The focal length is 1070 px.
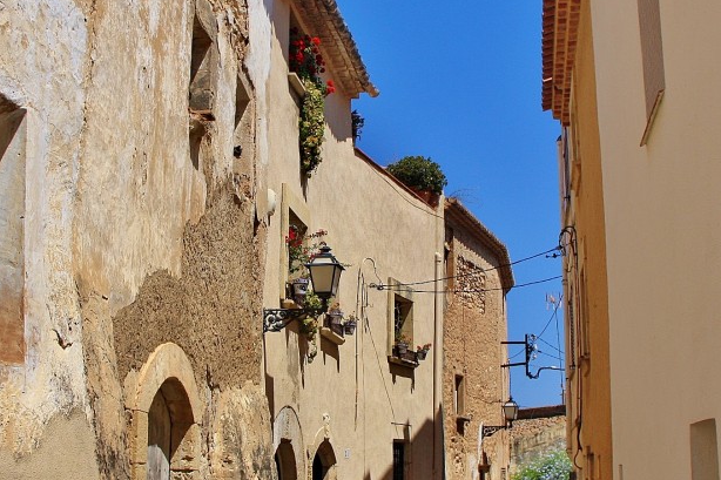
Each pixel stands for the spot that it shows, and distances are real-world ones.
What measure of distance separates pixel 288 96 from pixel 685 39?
848 cm

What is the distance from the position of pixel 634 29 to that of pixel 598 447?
551 centimetres

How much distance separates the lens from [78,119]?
5.93 m

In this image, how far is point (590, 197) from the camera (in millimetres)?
10746

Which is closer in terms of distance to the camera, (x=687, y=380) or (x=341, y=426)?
(x=687, y=380)

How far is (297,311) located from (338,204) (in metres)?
5.11

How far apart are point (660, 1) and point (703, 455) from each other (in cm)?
216

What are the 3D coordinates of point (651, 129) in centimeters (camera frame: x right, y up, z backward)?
(151, 57, -566)

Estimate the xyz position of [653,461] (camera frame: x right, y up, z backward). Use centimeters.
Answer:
(166, -126, -611)

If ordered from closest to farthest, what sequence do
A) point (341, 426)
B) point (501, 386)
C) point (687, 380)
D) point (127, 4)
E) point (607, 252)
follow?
point (687, 380) < point (127, 4) < point (607, 252) < point (341, 426) < point (501, 386)

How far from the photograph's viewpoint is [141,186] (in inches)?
279

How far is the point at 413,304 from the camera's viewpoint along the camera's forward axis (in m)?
19.7

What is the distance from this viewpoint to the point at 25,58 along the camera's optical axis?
208 inches

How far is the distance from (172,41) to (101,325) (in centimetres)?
263

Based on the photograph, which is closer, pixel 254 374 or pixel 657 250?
pixel 657 250

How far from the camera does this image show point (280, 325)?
34.9 feet

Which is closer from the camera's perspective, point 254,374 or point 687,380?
point 687,380

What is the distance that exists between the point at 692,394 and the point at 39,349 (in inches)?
122

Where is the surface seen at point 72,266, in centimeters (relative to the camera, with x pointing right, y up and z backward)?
(-157, -15, -578)

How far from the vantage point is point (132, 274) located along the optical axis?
269 inches

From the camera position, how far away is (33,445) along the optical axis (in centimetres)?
504

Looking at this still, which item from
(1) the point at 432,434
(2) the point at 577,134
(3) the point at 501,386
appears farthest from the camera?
(3) the point at 501,386

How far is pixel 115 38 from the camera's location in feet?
21.7
